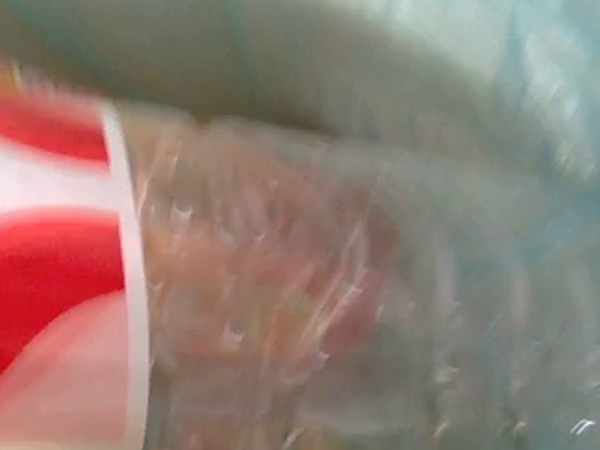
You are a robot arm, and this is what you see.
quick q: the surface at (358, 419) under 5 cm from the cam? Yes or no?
No.
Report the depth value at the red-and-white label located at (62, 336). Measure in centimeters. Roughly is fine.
7
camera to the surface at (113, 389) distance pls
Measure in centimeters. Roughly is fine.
7
